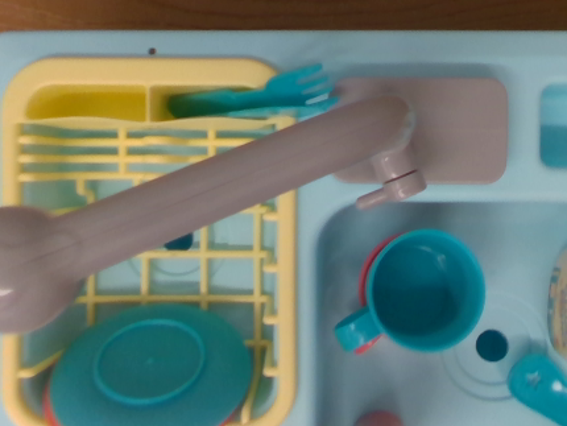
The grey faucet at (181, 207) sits 20.9 cm from the camera.
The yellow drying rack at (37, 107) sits 40.0 cm from the camera.
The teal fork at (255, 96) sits 38.0 cm from the camera.
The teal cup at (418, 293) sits 42.9 cm from the camera.
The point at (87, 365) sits 40.3 cm from the camera.
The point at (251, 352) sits 44.0 cm from the camera.
